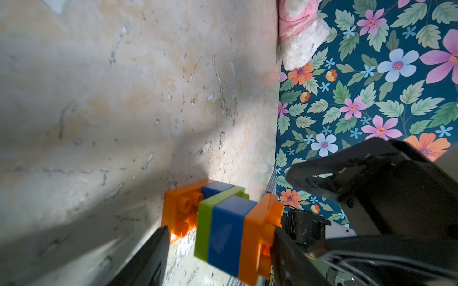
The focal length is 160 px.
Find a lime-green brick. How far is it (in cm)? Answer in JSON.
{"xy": [207, 204], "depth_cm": 9.4}
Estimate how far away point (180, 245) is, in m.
0.132
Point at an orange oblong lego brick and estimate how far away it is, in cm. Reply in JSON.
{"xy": [263, 217], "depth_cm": 8.8}
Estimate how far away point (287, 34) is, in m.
0.423
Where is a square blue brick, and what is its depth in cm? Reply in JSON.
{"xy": [231, 211], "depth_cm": 8.9}
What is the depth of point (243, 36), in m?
0.215
